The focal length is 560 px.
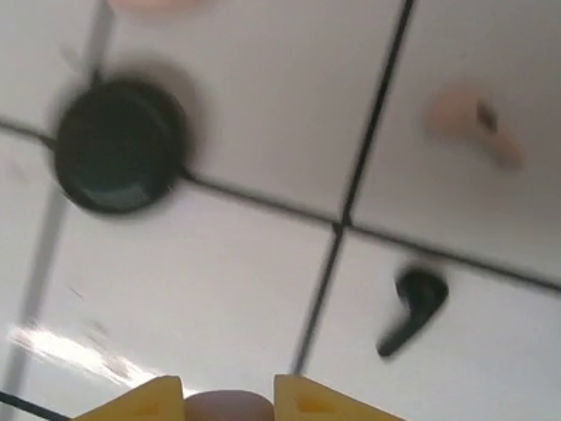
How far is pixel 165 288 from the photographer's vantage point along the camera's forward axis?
0.645ft

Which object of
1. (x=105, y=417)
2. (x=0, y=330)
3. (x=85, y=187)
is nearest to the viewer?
(x=105, y=417)

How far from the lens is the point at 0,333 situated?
0.665ft

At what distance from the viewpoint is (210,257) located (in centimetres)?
19.5

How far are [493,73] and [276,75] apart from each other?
0.225 ft

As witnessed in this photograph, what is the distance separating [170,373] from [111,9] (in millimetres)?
131

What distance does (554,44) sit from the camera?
18.3cm

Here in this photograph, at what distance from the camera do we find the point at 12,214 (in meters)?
0.199

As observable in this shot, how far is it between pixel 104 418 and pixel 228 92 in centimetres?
13.6

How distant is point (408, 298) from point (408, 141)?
0.166 feet

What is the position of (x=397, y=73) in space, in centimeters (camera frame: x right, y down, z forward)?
(3.8, -4.5, 18.6)

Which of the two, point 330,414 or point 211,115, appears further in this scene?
point 211,115

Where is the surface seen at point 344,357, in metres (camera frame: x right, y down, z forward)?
(0.021, 0.050, 0.193)

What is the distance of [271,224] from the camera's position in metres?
0.192

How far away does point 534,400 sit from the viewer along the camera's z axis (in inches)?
7.46

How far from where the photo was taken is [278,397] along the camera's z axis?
8.1 centimetres

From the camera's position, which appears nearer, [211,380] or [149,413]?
[149,413]

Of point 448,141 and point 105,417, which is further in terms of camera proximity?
point 448,141

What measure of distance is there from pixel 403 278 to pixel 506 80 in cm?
7.1

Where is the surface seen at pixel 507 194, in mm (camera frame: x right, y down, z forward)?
(72, -5, 186)

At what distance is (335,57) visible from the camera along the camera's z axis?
18.7cm

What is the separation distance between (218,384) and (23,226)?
0.303 ft

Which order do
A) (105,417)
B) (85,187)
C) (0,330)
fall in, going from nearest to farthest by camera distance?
(105,417) < (85,187) < (0,330)
